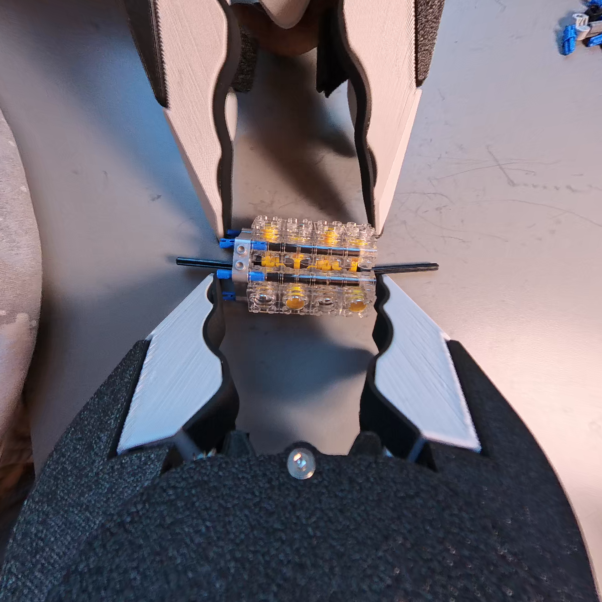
Prompt: In this image, is the block seen at (309, 270) over 70 millimetres away from the camera?
Response: Yes.

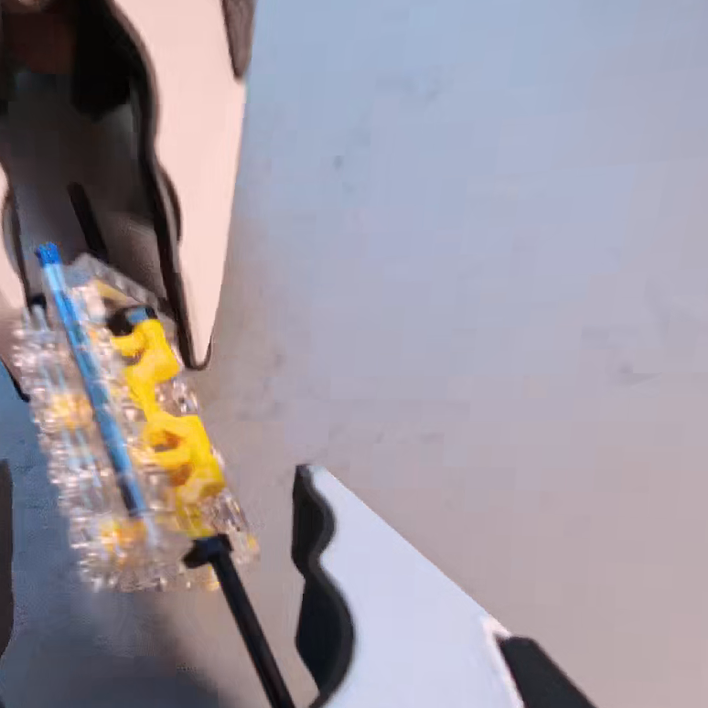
Prompt: In this image, is the black axle seen at (252, 630) over 80 millimetres away from the camera?
Response: Yes.

